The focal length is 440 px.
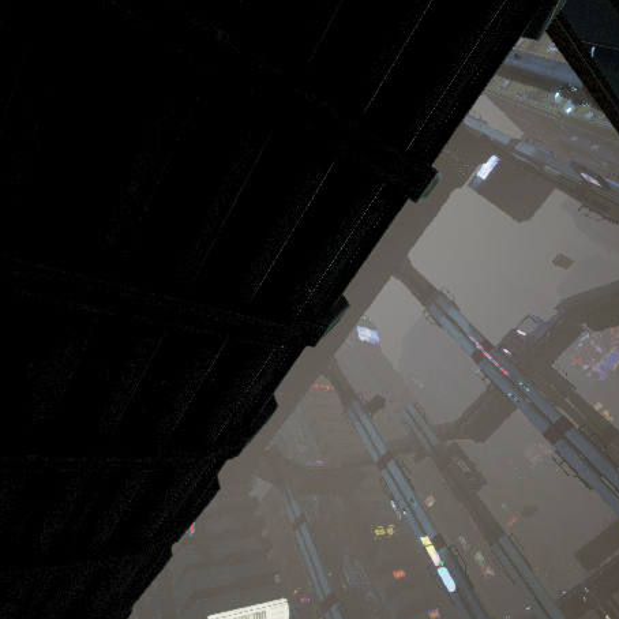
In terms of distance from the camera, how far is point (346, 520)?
231 feet

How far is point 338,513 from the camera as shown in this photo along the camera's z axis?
2695 inches

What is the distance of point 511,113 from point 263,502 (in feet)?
252

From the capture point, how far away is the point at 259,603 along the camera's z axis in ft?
167

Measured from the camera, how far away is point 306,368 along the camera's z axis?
52.7 meters

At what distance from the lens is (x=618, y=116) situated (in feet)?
24.1

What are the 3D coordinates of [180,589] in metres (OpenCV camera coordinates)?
(-14.53, 31.88, 50.73)

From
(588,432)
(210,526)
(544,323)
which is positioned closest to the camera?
(588,432)

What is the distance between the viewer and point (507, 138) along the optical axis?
41.8 meters

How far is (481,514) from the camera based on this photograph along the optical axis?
46556 millimetres

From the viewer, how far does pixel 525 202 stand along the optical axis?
49135 mm

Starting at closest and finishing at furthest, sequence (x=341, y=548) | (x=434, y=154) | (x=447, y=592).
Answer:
(x=434, y=154) → (x=447, y=592) → (x=341, y=548)

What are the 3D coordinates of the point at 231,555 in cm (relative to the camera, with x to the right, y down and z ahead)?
(-958, 3050, 5494)

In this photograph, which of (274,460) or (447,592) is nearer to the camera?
(447,592)

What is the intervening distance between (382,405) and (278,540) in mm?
36000

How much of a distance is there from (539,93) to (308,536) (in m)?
61.1

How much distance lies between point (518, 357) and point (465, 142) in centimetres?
2415

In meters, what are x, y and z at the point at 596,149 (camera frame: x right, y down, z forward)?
(33.22, -18.49, 48.77)

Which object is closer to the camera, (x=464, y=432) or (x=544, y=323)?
(x=544, y=323)

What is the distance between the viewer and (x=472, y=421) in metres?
51.5

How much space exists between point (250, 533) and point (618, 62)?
6520 cm

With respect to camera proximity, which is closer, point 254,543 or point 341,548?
point 254,543

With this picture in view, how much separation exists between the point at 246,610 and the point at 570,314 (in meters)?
48.3
